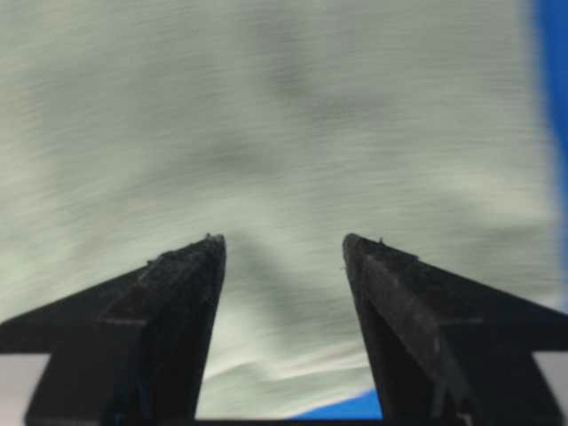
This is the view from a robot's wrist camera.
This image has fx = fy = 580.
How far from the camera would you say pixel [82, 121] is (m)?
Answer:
~0.273 metres.
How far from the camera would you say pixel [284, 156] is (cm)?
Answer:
~27.6 centimetres.
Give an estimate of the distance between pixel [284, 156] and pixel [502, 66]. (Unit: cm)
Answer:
~10.9 centimetres.
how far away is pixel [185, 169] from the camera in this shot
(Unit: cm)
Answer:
~27.7 centimetres.
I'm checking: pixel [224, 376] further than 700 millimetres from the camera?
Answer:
No.
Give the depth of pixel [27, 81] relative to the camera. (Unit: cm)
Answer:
~27.0 centimetres.
